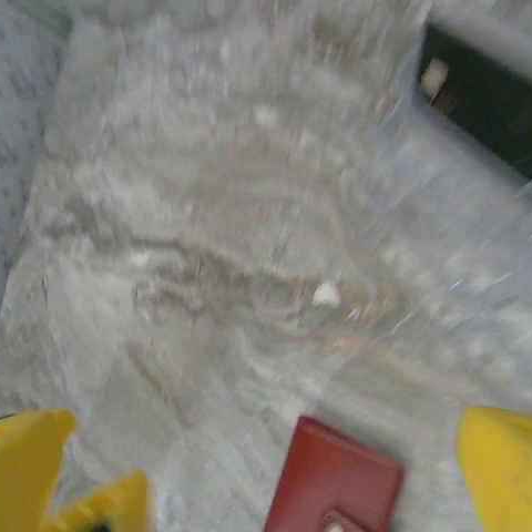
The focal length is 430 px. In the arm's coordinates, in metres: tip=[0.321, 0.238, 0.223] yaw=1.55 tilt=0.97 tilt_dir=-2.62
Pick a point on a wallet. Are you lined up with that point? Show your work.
Wallet: pixel (337, 487)
Where the gripper would land if it went straight down: (470, 419)
Error right in the image ≈ -0.082 m
Error up in the image ≈ -0.040 m
Image right, in the arm's axes = (cos(yaw), sin(yaw)) = (cos(1.55), sin(1.55)) = (0.021, 1.000)
Image up, in the arm's axes = (-sin(yaw), cos(yaw)) = (-1.000, 0.021)
Move = error right * image right + error up * image up = -0.082 * (0.021, 1.000) + (-0.040) * (-1.000, 0.021) = (0.038, -0.083) m
Goal = tip + move = (0.321, 0.238) + (0.038, -0.083) = (0.359, 0.155) m
Length of the move = sqrt(0.038^2 + (-0.083)^2) = 0.091 m
Lined up (within 0.02 m)? 0.091 >= 0.02, so no
